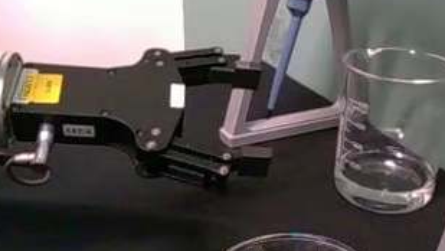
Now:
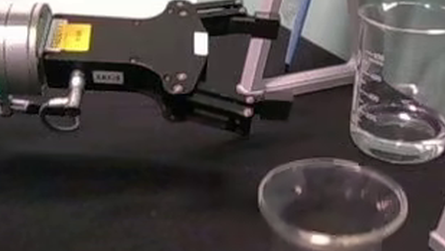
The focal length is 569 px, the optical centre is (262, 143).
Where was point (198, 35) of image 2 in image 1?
[174, 87]
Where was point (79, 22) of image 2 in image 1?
[51, 72]
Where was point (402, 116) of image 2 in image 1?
[387, 163]
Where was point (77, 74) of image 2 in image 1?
[45, 127]
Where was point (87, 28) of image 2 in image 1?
[58, 78]
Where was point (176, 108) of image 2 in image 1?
[149, 164]
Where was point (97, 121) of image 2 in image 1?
[72, 166]
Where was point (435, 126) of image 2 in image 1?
[421, 174]
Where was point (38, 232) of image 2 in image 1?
out of view
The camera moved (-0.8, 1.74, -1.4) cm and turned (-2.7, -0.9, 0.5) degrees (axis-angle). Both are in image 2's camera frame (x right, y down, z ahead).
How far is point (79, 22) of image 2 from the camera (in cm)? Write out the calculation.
Same point in image 1: (51, 72)
Lens distortion: small
With the camera's turn undone = (51, 72) rotated by (2.7, 0.9, -0.5) degrees = (59, 47)
Parallax in y = 47 - 22 = 25 px
Pixels from centre = 47 - 143 = -96 px
Depth = (focal length * move down - pixels from centre * move ahead) / parallax = (569 * 1.74 - (-96) * (-1.4)) / 25 = (990.06 - 134.4) / 25 = 855.66 / 25 = 34.2 cm
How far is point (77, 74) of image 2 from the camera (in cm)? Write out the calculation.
Same point in image 1: (45, 127)
Lens distortion: small
With the camera's turn undone = (45, 127) rotated by (2.7, 0.9, -0.5) degrees = (54, 102)
Parallax in y = 102 - 74 = 28 px
Pixels from centre = 102 - 143 = -41 px
Depth = (focal length * move down - pixels from centre * move ahead) / parallax = (569 * 1.74 - (-41) * (-1.4)) / 28 = (990.06 - 57.4) / 28 = 932.66 / 28 = 33.3 cm
